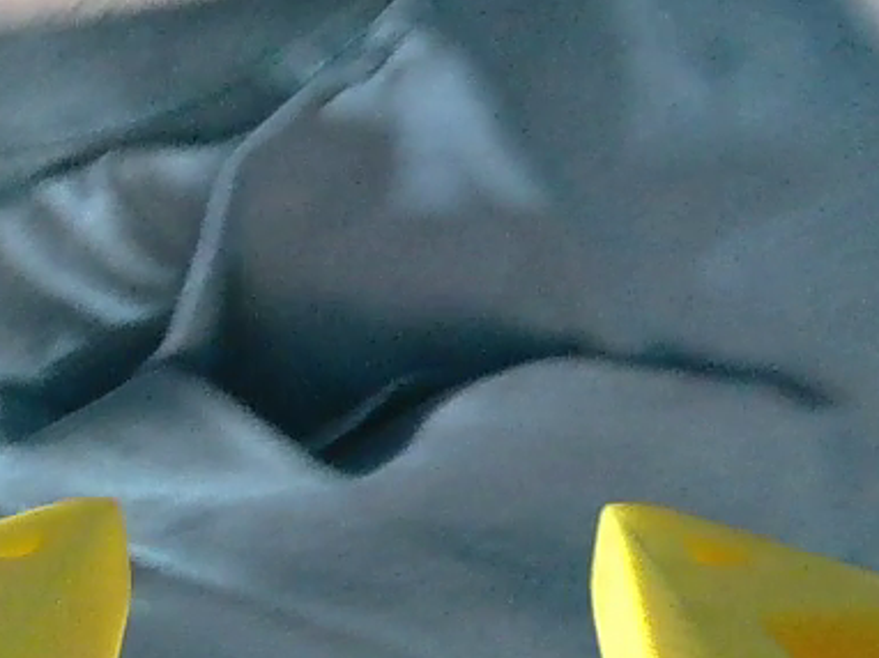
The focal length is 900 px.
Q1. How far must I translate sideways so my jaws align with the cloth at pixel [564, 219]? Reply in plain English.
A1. Centering the tool tip on the cloth calls for a sideways translation of 4.4cm right.

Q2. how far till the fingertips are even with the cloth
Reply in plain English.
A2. In the gripper's forward direction, the gap from the tips to the cloth measures 10.9cm.

